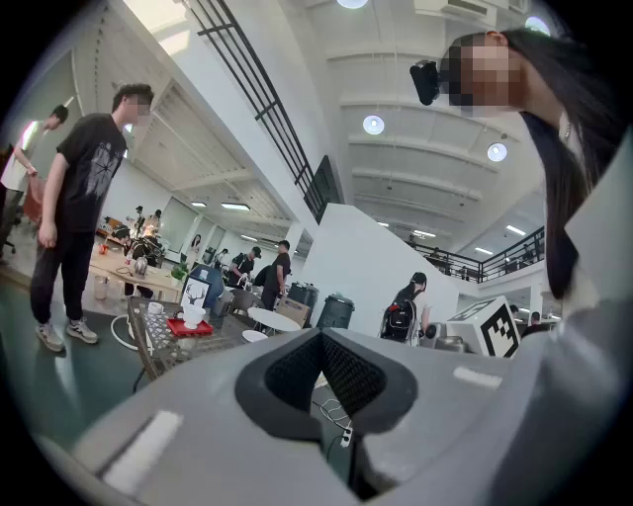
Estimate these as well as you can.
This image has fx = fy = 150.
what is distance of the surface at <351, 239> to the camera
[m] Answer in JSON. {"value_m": 3.69}
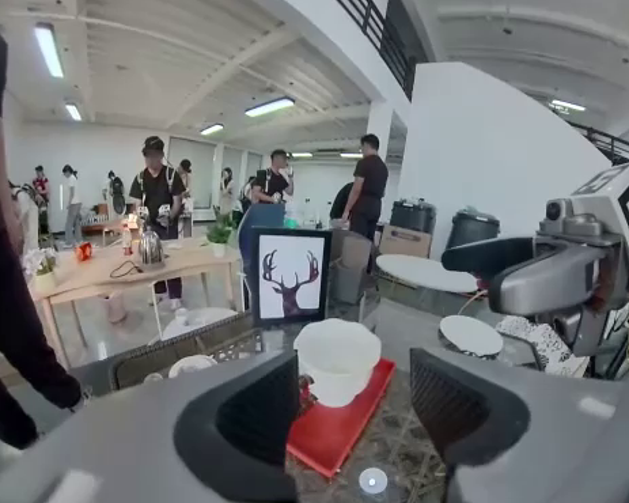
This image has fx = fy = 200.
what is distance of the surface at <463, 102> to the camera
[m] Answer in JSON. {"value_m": 2.09}
